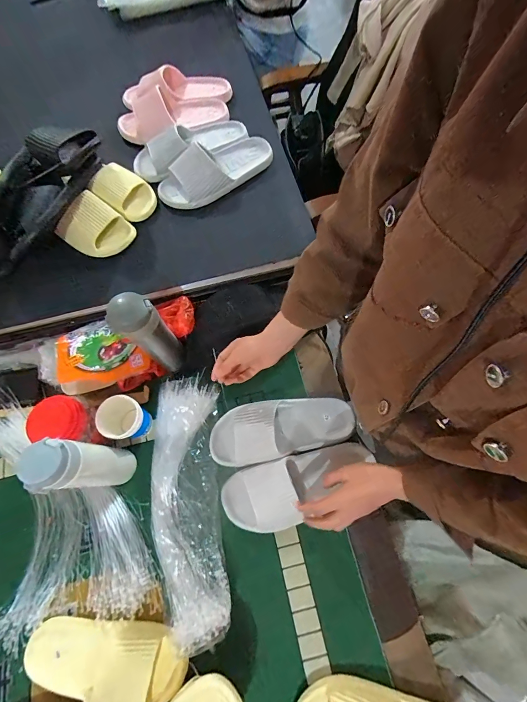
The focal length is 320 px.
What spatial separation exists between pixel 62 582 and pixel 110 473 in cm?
20.8

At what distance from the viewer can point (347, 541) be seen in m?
0.559

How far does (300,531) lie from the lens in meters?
0.561

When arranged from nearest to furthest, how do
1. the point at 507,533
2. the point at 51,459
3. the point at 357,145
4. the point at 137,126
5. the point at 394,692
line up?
the point at 507,533, the point at 51,459, the point at 394,692, the point at 137,126, the point at 357,145

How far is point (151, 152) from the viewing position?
733 mm

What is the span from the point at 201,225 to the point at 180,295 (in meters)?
0.175

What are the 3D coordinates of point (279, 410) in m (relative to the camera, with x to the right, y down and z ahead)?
(0.030, 0.114, 0.617)

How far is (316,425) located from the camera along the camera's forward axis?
620 mm

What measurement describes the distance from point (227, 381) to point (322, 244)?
29.0cm

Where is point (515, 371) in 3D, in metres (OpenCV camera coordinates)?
(0.171, 0.014, 0.219)

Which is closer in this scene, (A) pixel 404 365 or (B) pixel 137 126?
(A) pixel 404 365

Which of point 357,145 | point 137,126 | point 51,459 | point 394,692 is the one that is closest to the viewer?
point 51,459

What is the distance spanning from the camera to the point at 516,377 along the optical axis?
0.716ft

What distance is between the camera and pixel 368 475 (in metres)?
0.442

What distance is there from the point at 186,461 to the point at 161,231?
1.547ft

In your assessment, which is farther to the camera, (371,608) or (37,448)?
(371,608)

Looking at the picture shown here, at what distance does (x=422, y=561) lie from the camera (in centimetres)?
68.6

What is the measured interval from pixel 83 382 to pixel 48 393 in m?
0.127

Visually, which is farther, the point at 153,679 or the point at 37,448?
the point at 153,679

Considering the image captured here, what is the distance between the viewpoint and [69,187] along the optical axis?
64.1 cm

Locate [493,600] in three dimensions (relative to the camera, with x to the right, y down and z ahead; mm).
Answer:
(402, 436, 564)

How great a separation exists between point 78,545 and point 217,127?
929mm

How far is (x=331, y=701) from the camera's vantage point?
0.460 metres
